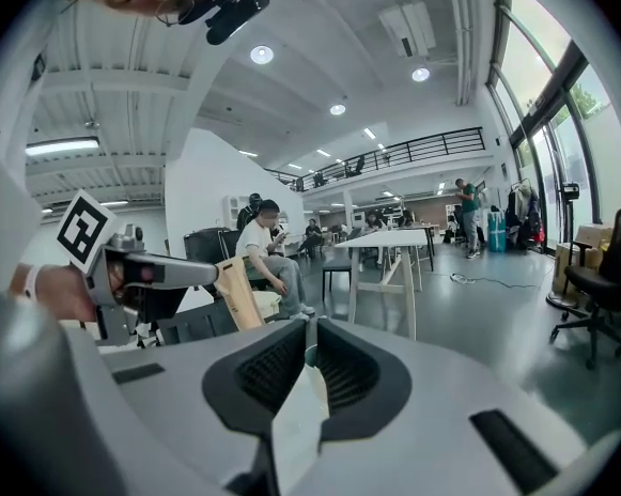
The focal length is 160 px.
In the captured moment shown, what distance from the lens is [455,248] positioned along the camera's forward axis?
134.76 inches

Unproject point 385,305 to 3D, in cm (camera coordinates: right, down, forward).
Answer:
(79.6, 61.5, 158.6)

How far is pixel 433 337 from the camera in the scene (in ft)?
3.10

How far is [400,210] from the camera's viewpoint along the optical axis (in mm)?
4923

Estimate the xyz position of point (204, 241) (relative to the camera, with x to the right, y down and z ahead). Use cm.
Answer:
(-155.6, -9.4, 213.4)

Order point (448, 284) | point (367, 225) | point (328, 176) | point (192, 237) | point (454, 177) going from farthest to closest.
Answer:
1. point (328, 176)
2. point (454, 177)
3. point (367, 225)
4. point (192, 237)
5. point (448, 284)

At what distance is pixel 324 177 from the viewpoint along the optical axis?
686.1 cm

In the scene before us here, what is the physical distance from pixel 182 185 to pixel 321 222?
613.9cm

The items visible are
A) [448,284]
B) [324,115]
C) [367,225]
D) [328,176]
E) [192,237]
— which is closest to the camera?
[448,284]

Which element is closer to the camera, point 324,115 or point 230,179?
point 230,179

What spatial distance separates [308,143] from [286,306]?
7113mm

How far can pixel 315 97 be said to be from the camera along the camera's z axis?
14.372 feet

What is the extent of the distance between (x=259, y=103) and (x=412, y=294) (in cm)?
684.1

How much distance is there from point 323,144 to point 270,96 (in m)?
2.88

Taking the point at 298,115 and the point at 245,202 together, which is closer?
the point at 245,202

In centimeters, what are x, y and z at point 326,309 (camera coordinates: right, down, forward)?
(17.2, 66.4, 168.0)

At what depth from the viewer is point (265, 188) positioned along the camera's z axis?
4237 millimetres

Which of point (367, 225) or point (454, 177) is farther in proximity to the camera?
point (454, 177)

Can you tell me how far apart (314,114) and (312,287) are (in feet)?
21.04

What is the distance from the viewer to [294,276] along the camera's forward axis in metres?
1.54

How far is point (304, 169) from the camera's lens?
7.46 m

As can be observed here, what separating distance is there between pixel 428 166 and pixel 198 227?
6.26 meters

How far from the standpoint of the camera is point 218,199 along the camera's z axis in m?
3.15
